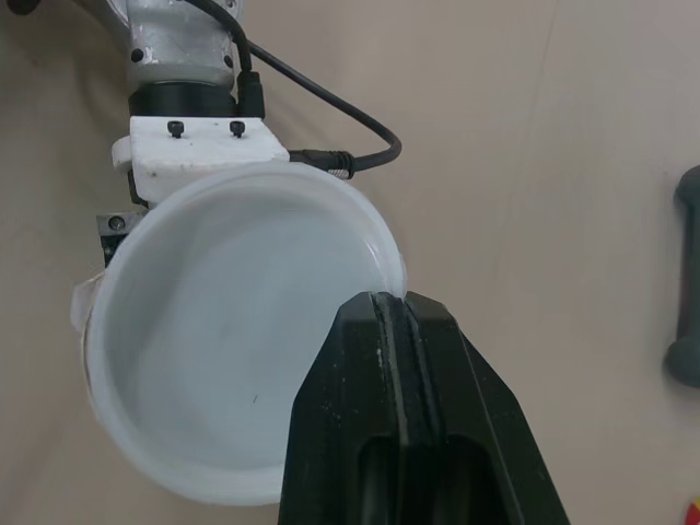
Query: I need the depth offset of the spot at (553,39) relative to the spot at (350,60), please. Use centimeters. Roughly is fine.
Result: ~10 centimetres.
Query: distance from the spot at (350,60) to the lid at (229,329) in centimeters? Roughly is fine.
Result: ~25 centimetres.
Query: In the actual world, the spot at (553,39) is how far from the spot at (680,281) in centimeters? Roughly is fine.
Result: ~27 centimetres.
